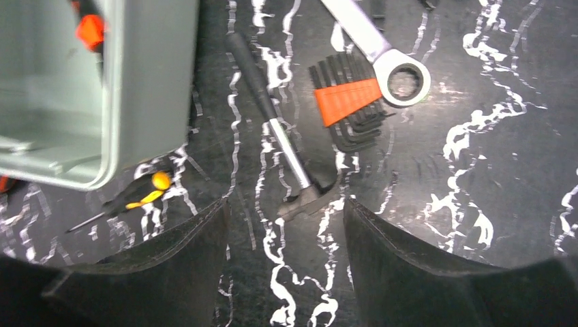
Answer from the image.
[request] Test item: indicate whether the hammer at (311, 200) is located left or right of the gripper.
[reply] right
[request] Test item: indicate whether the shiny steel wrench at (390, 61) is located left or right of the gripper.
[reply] right
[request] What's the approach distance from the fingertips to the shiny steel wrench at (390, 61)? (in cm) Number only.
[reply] 12.2
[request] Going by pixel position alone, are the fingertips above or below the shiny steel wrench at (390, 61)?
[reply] below
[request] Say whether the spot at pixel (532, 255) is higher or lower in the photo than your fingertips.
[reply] lower
